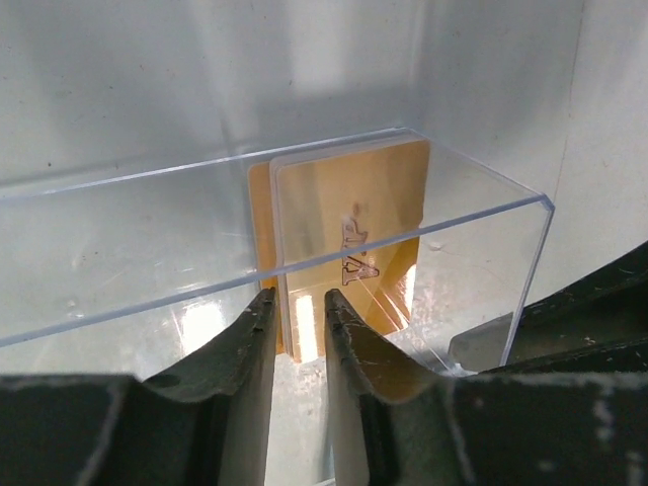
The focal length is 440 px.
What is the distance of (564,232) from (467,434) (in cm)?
22.5

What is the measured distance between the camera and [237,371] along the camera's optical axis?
79 millimetres

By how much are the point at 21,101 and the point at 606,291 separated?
0.572ft

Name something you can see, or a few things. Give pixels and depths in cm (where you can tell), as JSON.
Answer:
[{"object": "clear plastic box", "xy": [74, 263]}, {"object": "orange-tan credit cards", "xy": [347, 233], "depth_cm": 15.2}]

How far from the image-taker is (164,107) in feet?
0.396

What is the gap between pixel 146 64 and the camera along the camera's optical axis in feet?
0.372

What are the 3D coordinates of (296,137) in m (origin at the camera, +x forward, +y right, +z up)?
(0.141, -0.009, 0.034)

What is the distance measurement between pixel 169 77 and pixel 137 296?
0.245 feet

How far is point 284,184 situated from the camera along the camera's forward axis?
13.8 cm

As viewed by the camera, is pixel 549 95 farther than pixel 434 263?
No

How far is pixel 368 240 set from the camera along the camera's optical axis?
15.7cm

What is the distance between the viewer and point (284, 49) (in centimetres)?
12.6

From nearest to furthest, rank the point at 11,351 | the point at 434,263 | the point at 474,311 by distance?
1. the point at 11,351
2. the point at 434,263
3. the point at 474,311

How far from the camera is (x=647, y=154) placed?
220 mm

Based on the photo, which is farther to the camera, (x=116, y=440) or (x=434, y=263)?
(x=434, y=263)

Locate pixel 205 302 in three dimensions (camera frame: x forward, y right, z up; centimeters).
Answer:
(16.1, -4.5, -2.2)

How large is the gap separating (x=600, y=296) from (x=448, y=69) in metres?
0.088

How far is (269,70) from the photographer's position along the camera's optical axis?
12.7 centimetres
